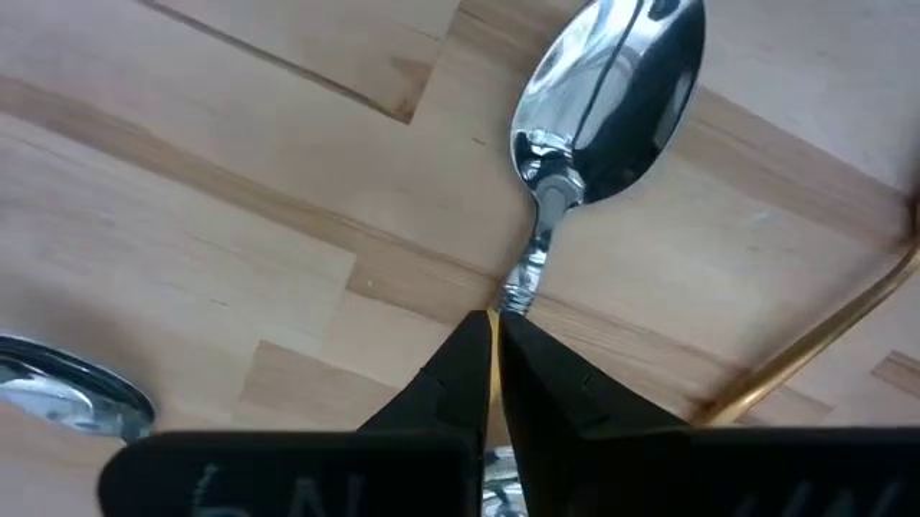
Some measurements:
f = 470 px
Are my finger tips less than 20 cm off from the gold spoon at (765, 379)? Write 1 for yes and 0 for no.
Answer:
1
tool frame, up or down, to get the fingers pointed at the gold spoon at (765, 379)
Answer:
down
